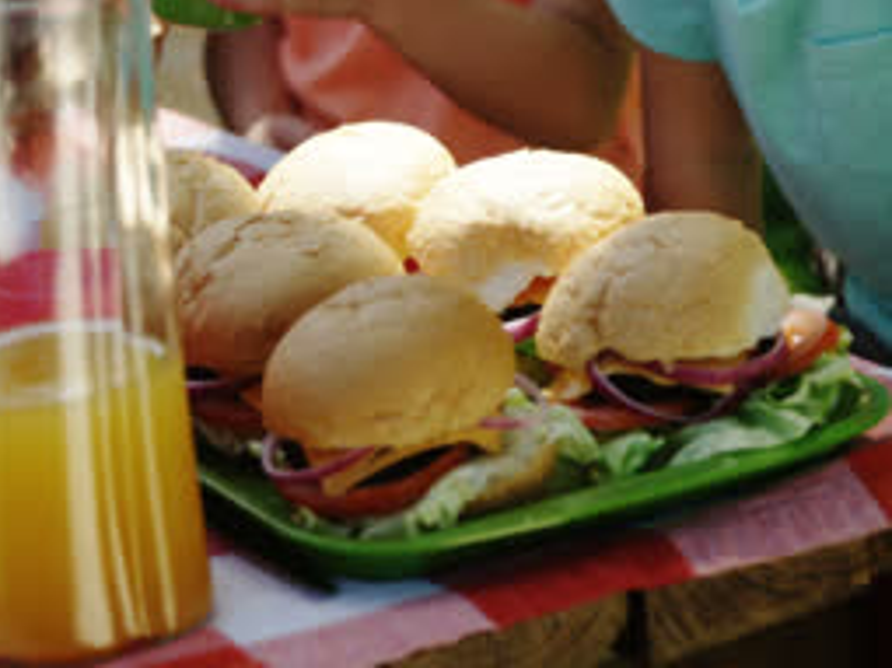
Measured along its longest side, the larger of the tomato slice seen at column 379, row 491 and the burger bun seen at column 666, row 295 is the burger bun.
